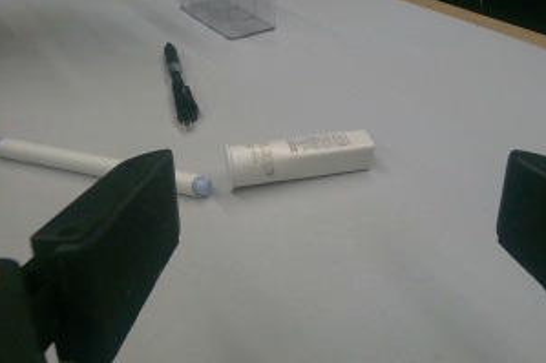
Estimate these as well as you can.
Which way do you tap the white tube @ column 318, row 155, right or left in this view, to close the gap between it and the black pen @ column 187, row 110?
left

If the white tube @ column 318, row 155 started tipping sideways toward the white marker @ column 68, row 159, which side of the white tube @ column 318, row 155, left or right as the camera sees it, would need a brace?
left

Pulling the white marker @ column 68, row 159 toward the side edge of the photo it's closest to: left or right?
left

